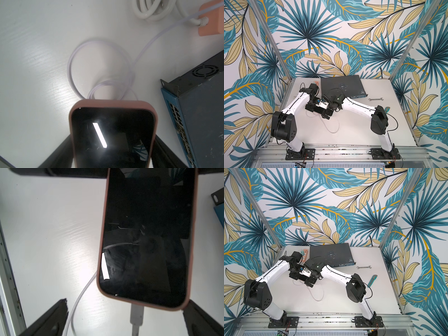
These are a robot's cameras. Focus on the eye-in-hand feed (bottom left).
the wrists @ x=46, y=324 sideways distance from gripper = 0.048 metres to the left
